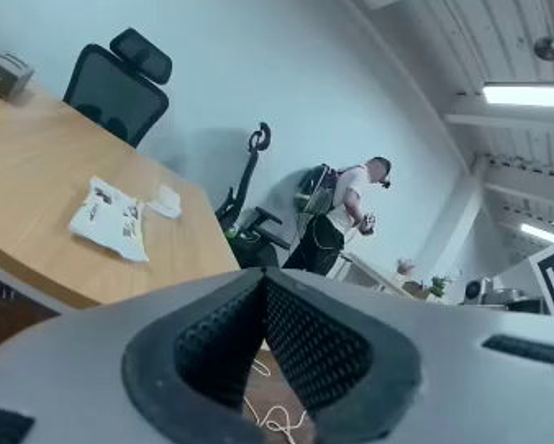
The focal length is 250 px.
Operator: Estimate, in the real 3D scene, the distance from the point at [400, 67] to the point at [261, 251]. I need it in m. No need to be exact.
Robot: 2.18 meters
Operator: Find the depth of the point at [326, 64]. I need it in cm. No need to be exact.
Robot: 176 centimeters
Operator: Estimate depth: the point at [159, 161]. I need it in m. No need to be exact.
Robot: 1.58 meters
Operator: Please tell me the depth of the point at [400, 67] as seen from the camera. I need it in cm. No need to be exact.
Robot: 200 centimeters
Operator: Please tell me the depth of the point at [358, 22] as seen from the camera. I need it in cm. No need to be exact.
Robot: 169 centimeters
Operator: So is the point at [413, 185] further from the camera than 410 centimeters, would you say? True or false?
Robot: false
